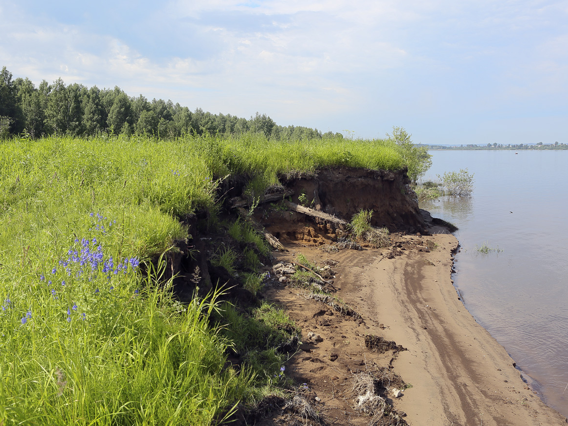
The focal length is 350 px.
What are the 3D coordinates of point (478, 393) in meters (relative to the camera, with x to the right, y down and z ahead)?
(3.30, 3.06, 5.82)

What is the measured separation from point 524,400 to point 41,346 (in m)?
7.07

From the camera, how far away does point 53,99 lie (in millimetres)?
29577

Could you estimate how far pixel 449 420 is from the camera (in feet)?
16.5

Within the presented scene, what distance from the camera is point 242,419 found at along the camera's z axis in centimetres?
318

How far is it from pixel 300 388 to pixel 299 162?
867 centimetres

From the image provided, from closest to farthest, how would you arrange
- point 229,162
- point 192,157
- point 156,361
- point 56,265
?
point 156,361
point 56,265
point 192,157
point 229,162

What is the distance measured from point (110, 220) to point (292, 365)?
3314 mm

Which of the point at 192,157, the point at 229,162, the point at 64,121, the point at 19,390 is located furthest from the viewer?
the point at 64,121

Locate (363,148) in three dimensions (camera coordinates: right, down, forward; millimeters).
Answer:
(3402, -2724, 14708)

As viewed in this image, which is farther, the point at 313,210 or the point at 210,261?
the point at 313,210

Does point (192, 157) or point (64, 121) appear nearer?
point (192, 157)

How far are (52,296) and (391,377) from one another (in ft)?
16.1

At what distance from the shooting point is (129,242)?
4143 millimetres

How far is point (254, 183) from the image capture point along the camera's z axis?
1068cm

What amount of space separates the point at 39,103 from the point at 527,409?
36.8 m

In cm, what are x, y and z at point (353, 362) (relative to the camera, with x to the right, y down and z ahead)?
(115, 246, 572)

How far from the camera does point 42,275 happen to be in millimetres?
3024

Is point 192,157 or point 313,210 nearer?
point 192,157

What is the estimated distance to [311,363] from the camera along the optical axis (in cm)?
542

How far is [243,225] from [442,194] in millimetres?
27194

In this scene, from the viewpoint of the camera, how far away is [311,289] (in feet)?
26.3

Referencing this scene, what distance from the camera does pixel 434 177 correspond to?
45.1 m
